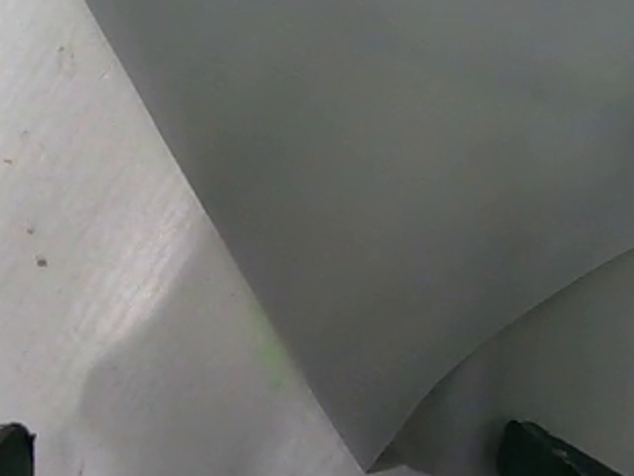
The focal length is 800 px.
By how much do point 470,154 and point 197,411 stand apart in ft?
0.241

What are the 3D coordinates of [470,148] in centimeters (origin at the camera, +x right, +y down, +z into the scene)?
(2.8, -1.6, 14.6)

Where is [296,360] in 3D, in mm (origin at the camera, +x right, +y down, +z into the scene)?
(-4, 24, 156)

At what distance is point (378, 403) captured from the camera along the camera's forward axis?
0.508 feet

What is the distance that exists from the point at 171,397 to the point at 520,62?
0.092 metres

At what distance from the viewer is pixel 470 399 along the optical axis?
152 mm

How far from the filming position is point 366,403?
0.509ft

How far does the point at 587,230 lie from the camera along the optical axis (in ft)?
0.472

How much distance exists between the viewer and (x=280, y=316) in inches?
6.12

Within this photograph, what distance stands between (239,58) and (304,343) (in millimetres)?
55

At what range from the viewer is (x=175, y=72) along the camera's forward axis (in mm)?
153

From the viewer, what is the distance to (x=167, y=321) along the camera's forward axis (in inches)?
6.26

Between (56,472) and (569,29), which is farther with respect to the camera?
(56,472)

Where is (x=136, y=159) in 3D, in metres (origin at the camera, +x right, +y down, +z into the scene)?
(-0.035, -0.015, 0.156)

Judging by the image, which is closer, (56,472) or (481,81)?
(481,81)

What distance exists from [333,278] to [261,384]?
0.085 feet

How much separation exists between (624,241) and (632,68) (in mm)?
30

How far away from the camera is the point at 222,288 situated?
0.156m

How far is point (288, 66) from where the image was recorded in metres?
0.150
